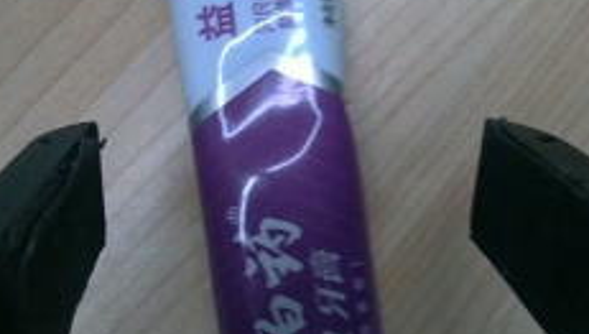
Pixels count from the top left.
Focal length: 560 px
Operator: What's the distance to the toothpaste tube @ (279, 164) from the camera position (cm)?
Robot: 11.1cm
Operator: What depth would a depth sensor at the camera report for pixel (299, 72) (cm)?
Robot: 11.4cm
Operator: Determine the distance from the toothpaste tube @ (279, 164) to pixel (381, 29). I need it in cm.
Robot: 4.5cm
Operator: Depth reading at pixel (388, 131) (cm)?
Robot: 13.2cm
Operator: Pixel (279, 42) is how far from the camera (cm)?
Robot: 11.4cm
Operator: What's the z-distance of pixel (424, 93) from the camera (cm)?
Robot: 13.1cm
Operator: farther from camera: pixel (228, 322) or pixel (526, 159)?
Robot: Pixel (228, 322)
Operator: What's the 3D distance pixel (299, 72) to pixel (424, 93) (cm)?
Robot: 3.4cm
